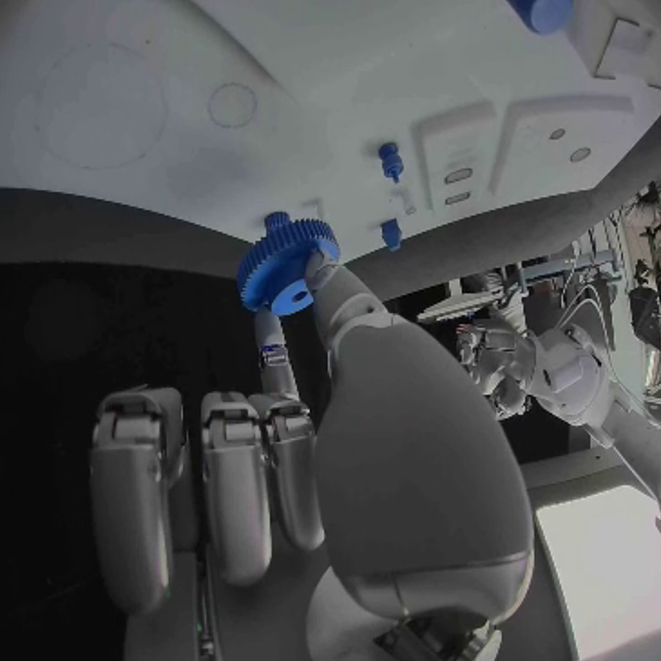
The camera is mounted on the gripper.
Question: Which one is farther, camera-wise: point <397, 191> or point <401, 120>?
a: point <401, 120>
b: point <397, 191>
Answer: b

Question: what depth is point <154, 256> at
a: 9.9 centimeters
b: 19.5 centimeters
c: 76.9 centimeters
d: 38.8 centimeters
Answer: b

Question: Of point <225, 154> and point <312, 178>, which one is farther from the camera?
a: point <312, 178>
b: point <225, 154>
Answer: a

Question: Find the depth of point <411, 239>.
a: 33.4 centimeters
b: 53.1 centimeters
Answer: a

Question: distance camera point <390, 129>
a: 22.3 centimeters
b: 13.4 centimeters
Answer: b

